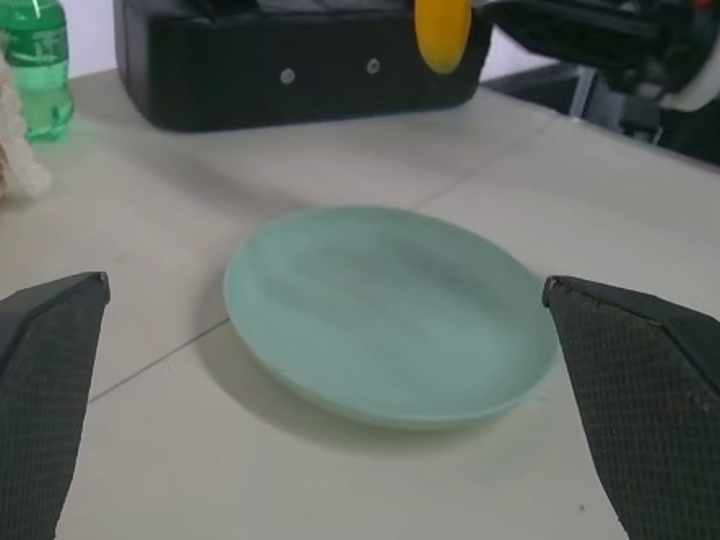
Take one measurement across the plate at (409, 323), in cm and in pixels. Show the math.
Actual size ≈ 18.3 cm
Edges: (230, 267), (549, 367)
Size in the image = √((549 - 230)² + (367 - 267)²) = 334 px
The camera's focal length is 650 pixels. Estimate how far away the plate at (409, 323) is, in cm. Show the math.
Depth = focal length × actual size / size in the image = 650 × 18.3 / 334 = 35.6 cm
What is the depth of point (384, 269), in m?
0.417
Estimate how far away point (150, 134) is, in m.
0.572
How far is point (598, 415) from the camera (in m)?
0.088
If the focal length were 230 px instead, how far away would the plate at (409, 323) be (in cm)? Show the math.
Depth = focal length × actual size / size in the image = 230 × 18.3 / 334 = 12.6 cm
